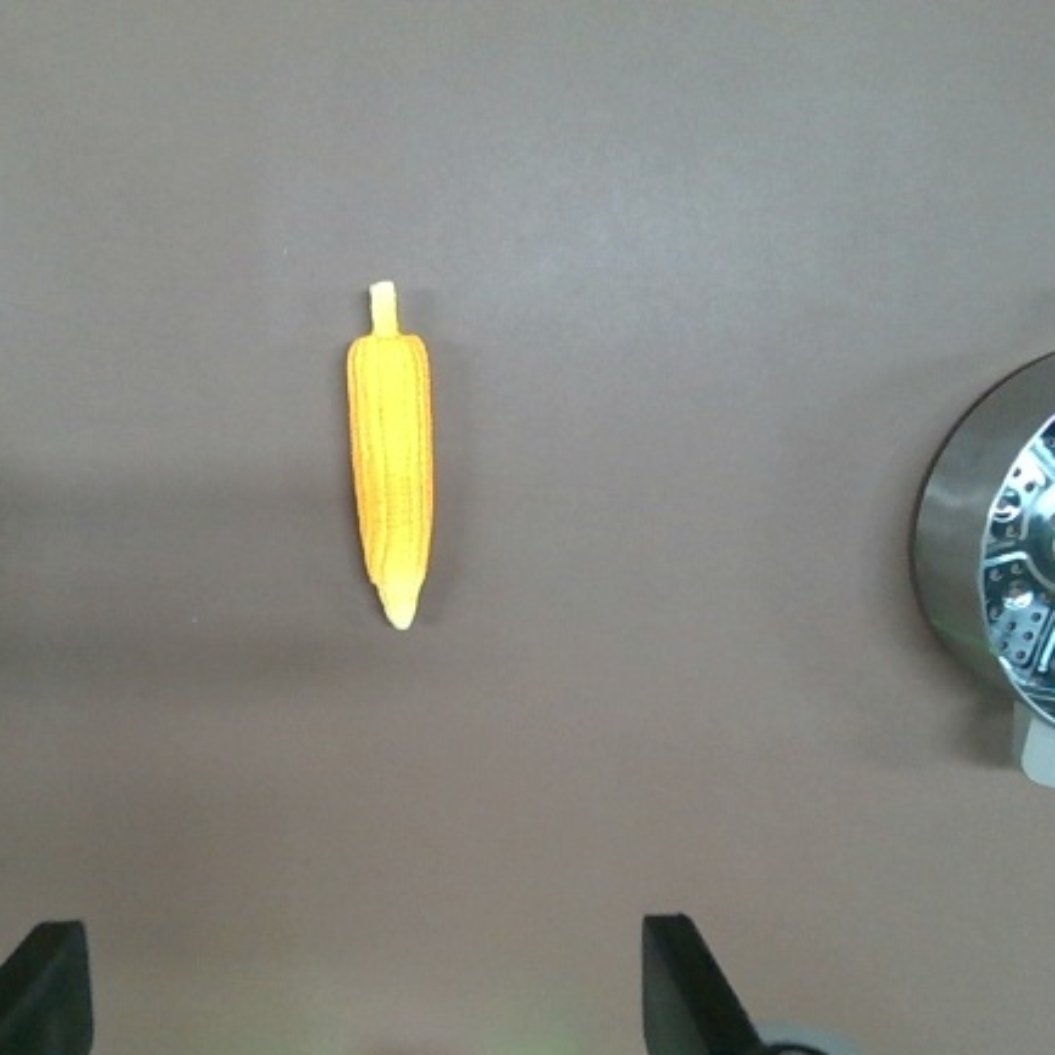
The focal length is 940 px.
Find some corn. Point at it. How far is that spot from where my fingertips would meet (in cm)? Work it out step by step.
Where the fingertips would meet: pixel (369, 929), depth ≈ 16.4 cm
Corn: pixel (390, 365), depth ≈ 54.1 cm
Forward = object depth − fingertip depth = 54.1 − 16.4 = 37.7 cm
Right of the fingertips ≈ -1.3 cm
Down from the fingertips ≈ -18.7 cm
Distance = √(forward² + right² + down²) = √(37.7² + (-1.3)² + (-18.7)²) = 42.1 cm
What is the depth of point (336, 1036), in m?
0.70
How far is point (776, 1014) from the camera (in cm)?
68.5
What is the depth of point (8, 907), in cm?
67.6
